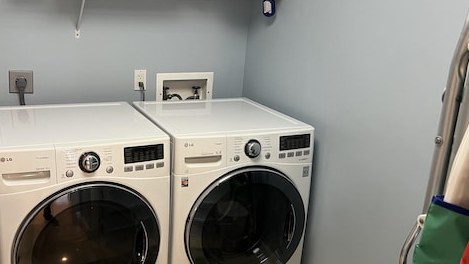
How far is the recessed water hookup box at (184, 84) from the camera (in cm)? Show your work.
Opposite edges: (155, 87), (212, 86)
Real size ~ 29.9 cm
Size in the image = sqrt((212 - 155)**2 + (87 - 86)**2) = 57 px
Focal length ~ 500 px
Depth = focal length * real size / size in the image = 500 * 29.9 / 57 = 262.3 cm
